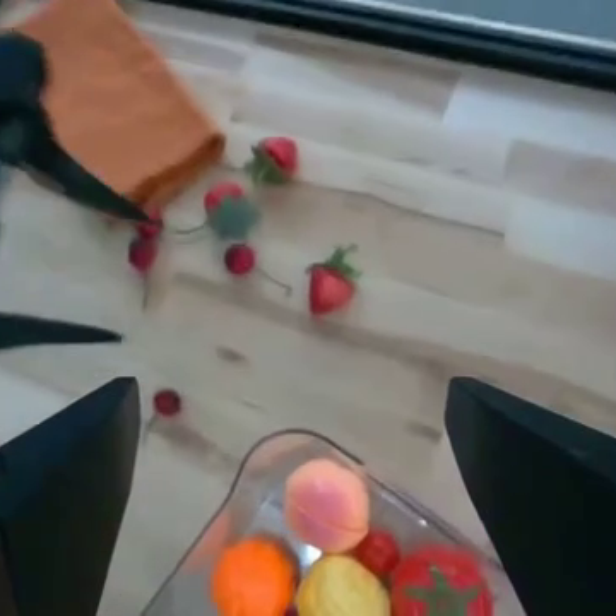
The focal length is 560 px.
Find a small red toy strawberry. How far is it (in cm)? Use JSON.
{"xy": [332, 288], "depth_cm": 38.0}
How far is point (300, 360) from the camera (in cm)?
39.7
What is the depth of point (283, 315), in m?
0.409
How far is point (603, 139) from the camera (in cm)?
39.3
